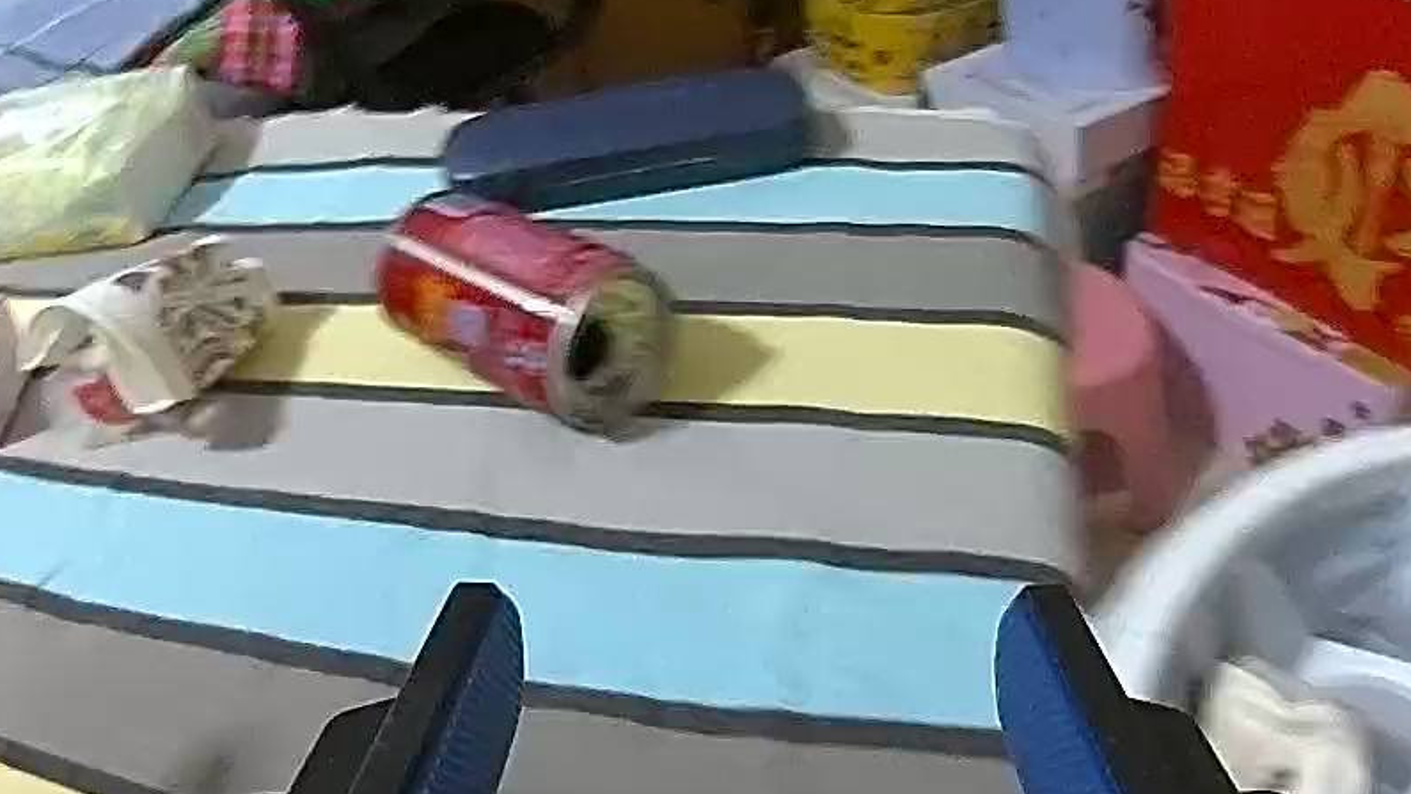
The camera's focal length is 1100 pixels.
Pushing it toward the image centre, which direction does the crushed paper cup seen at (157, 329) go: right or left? right
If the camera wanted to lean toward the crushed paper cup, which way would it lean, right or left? left
